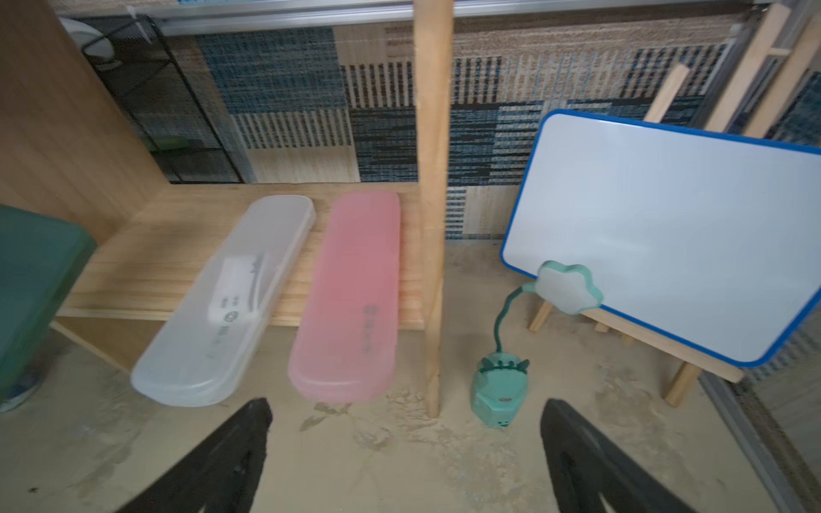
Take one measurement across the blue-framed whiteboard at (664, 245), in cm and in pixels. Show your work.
True size ≈ 22.0 cm
Edges: (652, 329), (683, 127)
Size in pixels = sqrt((683 - 652)^2 + (329 - 127)^2) = 204 px
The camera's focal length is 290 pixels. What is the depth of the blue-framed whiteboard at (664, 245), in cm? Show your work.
Distance = focal length * true size / size in pixels = 290 * 22.0 / 204 = 31.3 cm
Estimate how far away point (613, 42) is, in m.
0.41
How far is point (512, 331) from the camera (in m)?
0.47
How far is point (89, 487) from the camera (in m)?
0.36
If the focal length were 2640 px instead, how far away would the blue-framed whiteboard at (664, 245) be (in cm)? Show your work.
Distance = focal length * true size / size in pixels = 2640 * 22.0 / 204 = 284.7 cm
